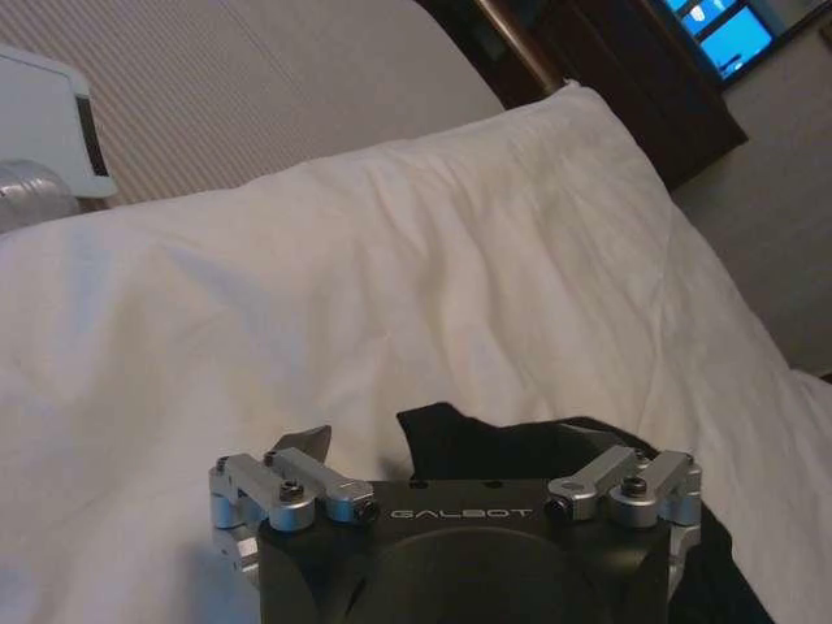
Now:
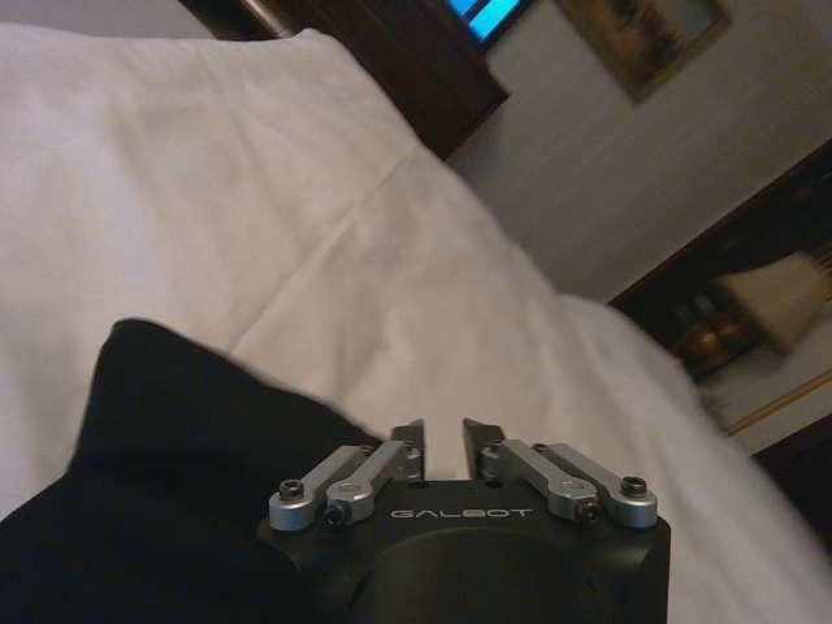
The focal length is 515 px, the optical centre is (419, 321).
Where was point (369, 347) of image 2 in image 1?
[695, 433]
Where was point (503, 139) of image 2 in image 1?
[726, 183]
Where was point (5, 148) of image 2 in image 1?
[501, 258]
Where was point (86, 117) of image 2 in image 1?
[524, 223]
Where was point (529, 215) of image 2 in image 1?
[742, 265]
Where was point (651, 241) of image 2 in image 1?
out of view
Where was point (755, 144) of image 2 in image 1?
out of view
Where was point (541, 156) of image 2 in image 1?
[769, 205]
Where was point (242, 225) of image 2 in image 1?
[614, 315]
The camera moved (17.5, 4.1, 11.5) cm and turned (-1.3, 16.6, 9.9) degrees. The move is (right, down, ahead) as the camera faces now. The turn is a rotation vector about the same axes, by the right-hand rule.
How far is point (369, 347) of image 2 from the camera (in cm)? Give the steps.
In image 1: (695, 433)
Lens distortion: small
Without the rotation = (695, 433) rotated by (1.3, -16.6, -9.9) degrees = (537, 378)
Shift in x = 537 − 369 = 168 px
Pixels from centre = 537 − 419 = 118 px
Depth = (focal length × move right − pixels from centre × move ahead) / shift = (515 × 17.5 − 118 × 11.5) / 168 = (9012.5 − 1357) / 168 = 7655.5 / 168 = 45.6 cm
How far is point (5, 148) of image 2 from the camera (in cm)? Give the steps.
In image 1: (501, 258)
Lens distortion: small
Without the rotation = (501, 258) rotated by (1.3, -16.6, -9.9) degrees = (338, 246)
Shift in x = 338 − 5 = 333 px
Pixels from centre = 338 − 419 = -81 px
Depth = (focal length × move right − pixels from centre × move ahead) / shift = (515 × 17.5 − (-81) × 11.5) / 333 = (9012.5 − (-931.5)) / 333 = 9944 / 333 = 29.9 cm
